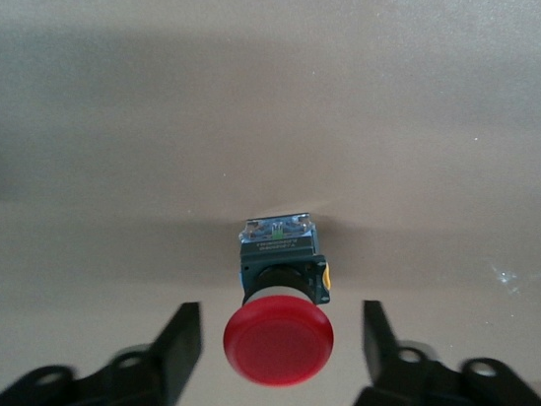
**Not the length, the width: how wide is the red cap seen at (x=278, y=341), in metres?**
0.037

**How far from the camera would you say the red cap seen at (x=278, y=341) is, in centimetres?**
12.9

